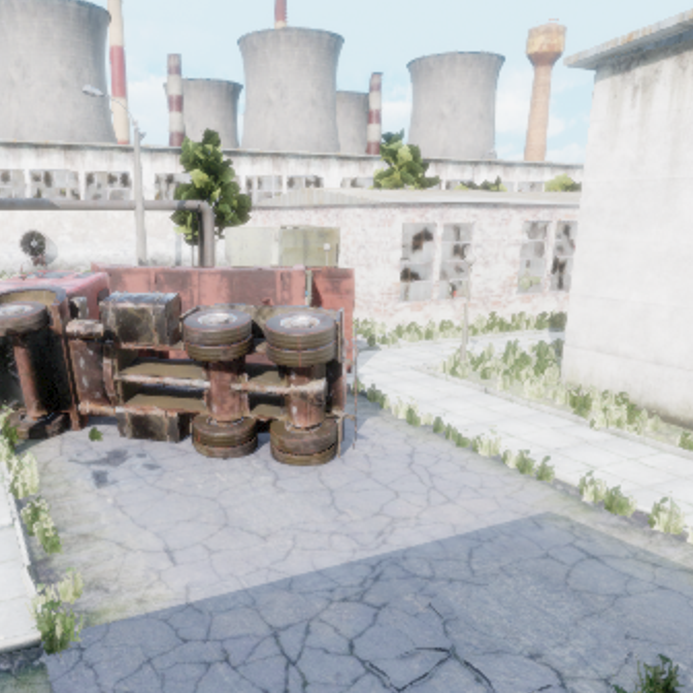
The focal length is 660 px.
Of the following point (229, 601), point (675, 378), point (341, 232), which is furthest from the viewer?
point (341, 232)

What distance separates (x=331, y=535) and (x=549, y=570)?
2.96m

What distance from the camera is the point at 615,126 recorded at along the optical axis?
16549mm

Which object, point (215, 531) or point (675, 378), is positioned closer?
point (215, 531)

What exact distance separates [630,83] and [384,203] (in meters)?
11.2

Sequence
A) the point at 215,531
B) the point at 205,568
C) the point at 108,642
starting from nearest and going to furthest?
the point at 108,642 → the point at 205,568 → the point at 215,531

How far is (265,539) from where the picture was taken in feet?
30.7

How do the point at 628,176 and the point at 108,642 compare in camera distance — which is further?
the point at 628,176

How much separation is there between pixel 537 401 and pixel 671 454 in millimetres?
4001

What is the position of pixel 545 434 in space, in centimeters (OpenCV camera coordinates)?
(411, 191, 1463)

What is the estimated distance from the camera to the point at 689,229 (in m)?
15.2

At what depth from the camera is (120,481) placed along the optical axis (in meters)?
11.1

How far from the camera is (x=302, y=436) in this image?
40.0 feet

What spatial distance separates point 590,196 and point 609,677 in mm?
12785

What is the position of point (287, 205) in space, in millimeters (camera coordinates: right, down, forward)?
(-3060, -6779, 32452)

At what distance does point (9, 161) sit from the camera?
47.7 m

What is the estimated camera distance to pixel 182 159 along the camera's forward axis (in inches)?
1529

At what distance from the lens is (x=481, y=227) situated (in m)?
28.8

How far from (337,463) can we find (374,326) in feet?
43.4

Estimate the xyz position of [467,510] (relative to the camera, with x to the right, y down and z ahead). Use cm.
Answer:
(185, 264, 1071)

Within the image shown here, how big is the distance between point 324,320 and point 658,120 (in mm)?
9096

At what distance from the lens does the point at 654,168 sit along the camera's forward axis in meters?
15.8

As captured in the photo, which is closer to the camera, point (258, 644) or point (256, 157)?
point (258, 644)
